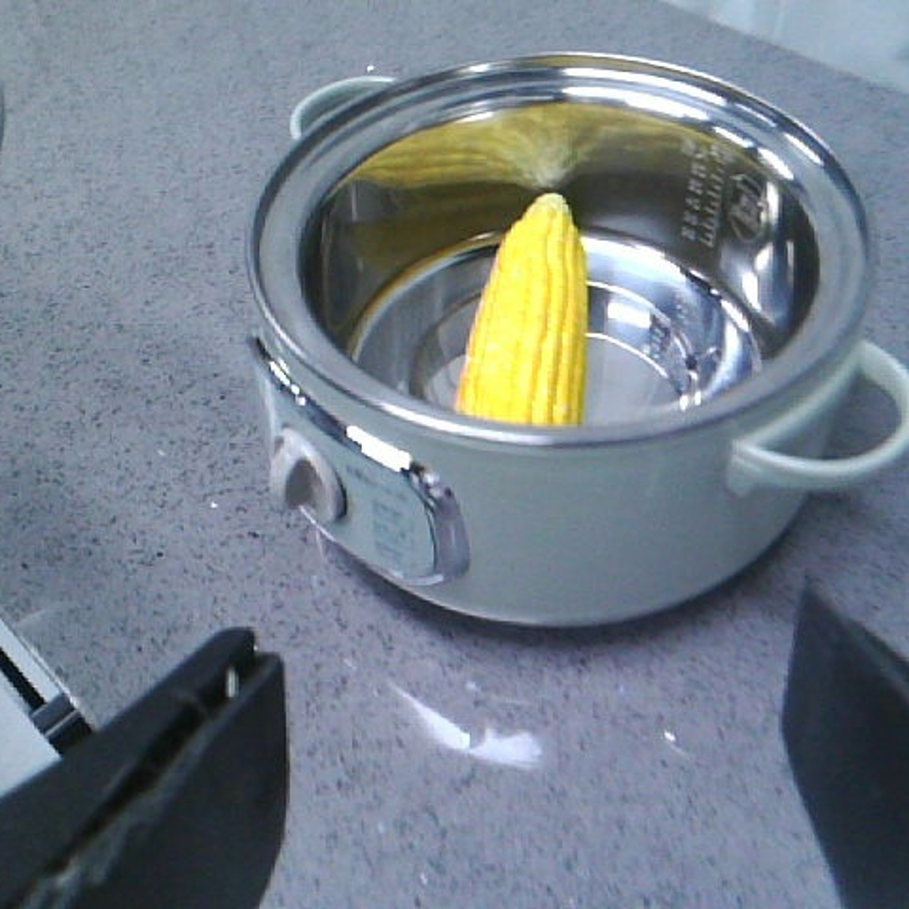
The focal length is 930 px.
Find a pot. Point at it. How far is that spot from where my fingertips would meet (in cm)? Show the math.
Where the fingertips would meet: pixel (535, 688), depth: about 11.7 cm
Pot: pixel (720, 218), depth: about 42.6 cm
Forward = object depth - fingertip depth = 42.6 - 11.7 = 30.9 cm
Right of the fingertips: about 9.2 cm
Down from the fingertips: about -12.9 cm
Straight-line distance = sqrt(forward^2 + right^2 + down^2) = sqrt(30.9^2 + 9.2^2 + (-12.9)^2) = 34.7 cm
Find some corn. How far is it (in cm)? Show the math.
Location: (523, 370)
Opposite edges: (479, 306), (585, 310)
Apparent size = sqrt((585 - 479)^2 + (310 - 306)^2) = 106 px
Physical size: about 4.5 cm
Distance = focal length * physical size / apparent size = 930 * 4.5 / 106 = 39.5 cm
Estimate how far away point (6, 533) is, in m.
0.432
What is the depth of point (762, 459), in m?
0.299
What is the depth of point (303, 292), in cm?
34.9
